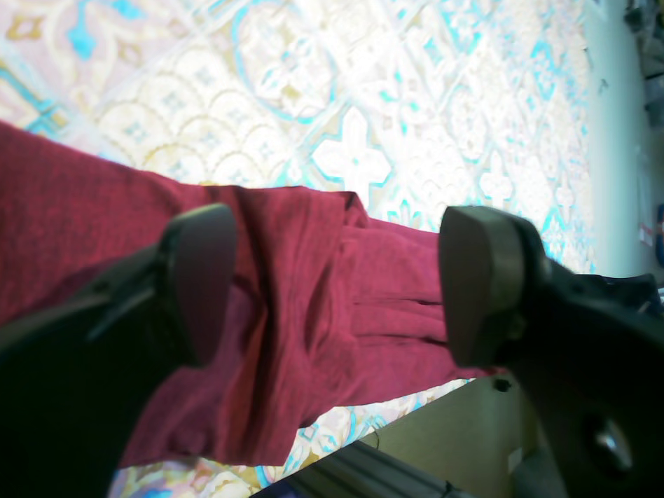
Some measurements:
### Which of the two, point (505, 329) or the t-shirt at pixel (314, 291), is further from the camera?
t-shirt at pixel (314, 291)

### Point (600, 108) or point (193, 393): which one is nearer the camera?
point (193, 393)

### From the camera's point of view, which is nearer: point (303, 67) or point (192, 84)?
point (192, 84)

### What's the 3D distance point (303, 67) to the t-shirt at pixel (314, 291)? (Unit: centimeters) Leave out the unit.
16.4

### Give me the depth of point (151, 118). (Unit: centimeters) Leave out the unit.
21.2

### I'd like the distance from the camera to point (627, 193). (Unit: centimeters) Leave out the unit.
92.8

